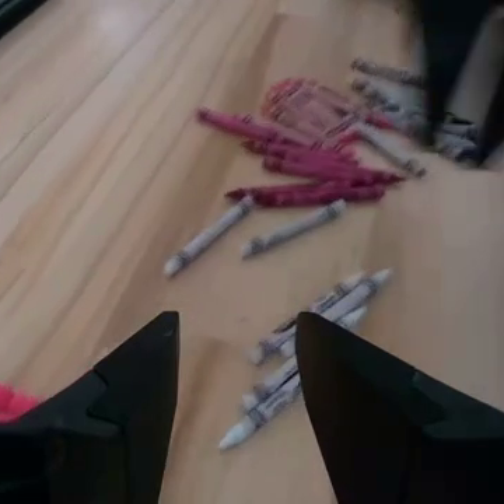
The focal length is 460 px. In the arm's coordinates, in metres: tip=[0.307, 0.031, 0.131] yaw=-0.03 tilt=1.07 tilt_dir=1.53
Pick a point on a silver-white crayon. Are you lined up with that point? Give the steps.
Silver-white crayon: pixel (189, 252)
Going straight down, the gripper lands at: (216, 488)
Error right in the picture ~ -0.015 m
Error up in the picture ~ 0.132 m
Picture right, in the arm's axes = (cos(yaw), sin(yaw)) = (cos(-0.03), sin(-0.03)) = (1.000, -0.030)
Picture up, in the arm's axes = (-sin(yaw), cos(yaw)) = (0.030, 1.000)
Move = error right * picture right + error up * picture up = -0.015 * (1.000, -0.030) + 0.132 * (0.030, 1.000) = (-0.011, 0.132) m
Target = tip + move = (0.307, 0.031) + (-0.011, 0.132) = (0.296, 0.163) m
Length of the move = sqrt((-0.011)**2 + 0.132**2) = 0.132 m
Lined up (within 0.02 m)? 0.132 >= 0.02, so no
